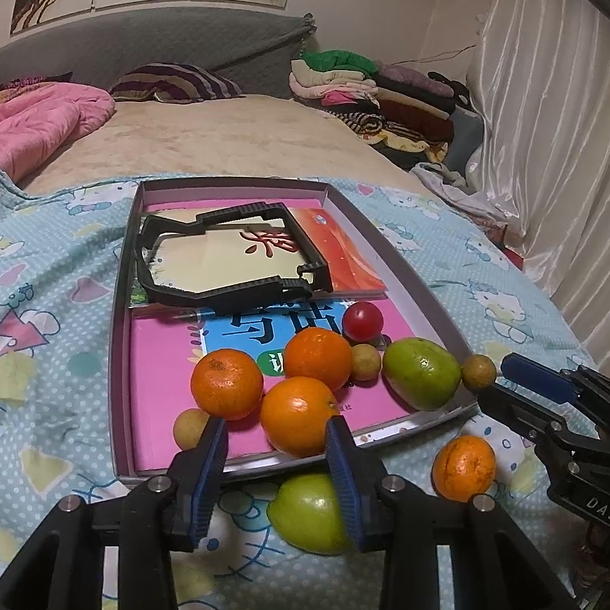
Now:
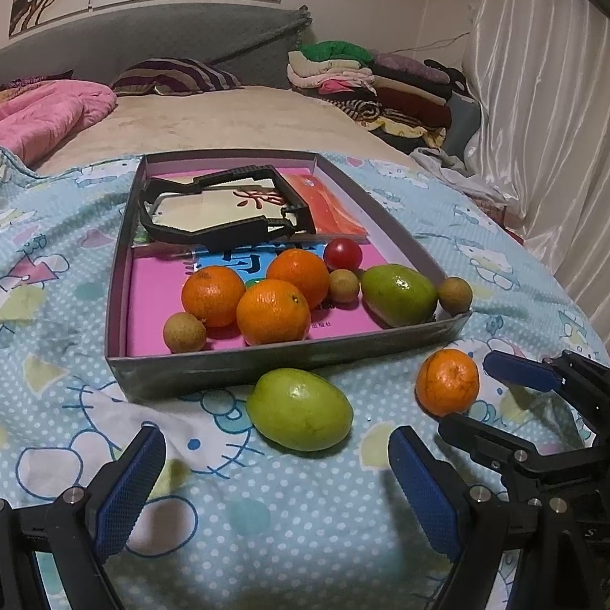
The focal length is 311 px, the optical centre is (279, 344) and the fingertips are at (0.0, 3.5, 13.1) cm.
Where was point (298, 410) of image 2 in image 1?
[323, 527]
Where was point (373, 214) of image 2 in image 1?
[391, 263]
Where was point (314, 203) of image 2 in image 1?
[328, 248]
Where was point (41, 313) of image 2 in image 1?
[32, 391]
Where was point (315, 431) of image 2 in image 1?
[338, 542]
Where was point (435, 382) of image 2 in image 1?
[454, 475]
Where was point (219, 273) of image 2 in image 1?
[234, 362]
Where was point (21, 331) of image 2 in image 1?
[13, 411]
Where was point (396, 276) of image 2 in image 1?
[422, 358]
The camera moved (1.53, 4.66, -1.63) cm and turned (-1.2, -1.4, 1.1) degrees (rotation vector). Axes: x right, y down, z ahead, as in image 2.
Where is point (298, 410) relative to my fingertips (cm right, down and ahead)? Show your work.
Match in image 1: (323, 527)
Lens distortion: too large to triangulate
Estimated depth ≈ 13.4 cm
Right of the camera = (x - centre x) · depth / focal length = (298 - 279) · 13.4 / 311 = 0.8 cm
Down from the camera = (y - centre y) · depth / focal length = (410 - 344) · 13.4 / 311 = 2.8 cm
From the fingertips = (right, down, depth) - fingertips = (0.8, 2.8, 13.4) - (0.0, 3.5, 13.1) = (0.8, -0.7, 0.3) cm
If I closed now, would that point be between the fingertips? yes
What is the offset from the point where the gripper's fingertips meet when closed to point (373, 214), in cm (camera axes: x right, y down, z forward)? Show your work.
Match in image 1: (391, 263)
Lens distortion: too large to triangulate
Estimated depth ≈ 28.1 cm
Right of the camera ≈ 9.4 cm
Down from the camera ≈ -13.0 cm
From the fingertips = (right, down, depth) - fingertips = (9.4, -13.0, 28.1) - (0.0, 3.5, 13.1) = (9.4, -16.5, 15.0) cm
If I closed now, would that point be between the fingertips? no
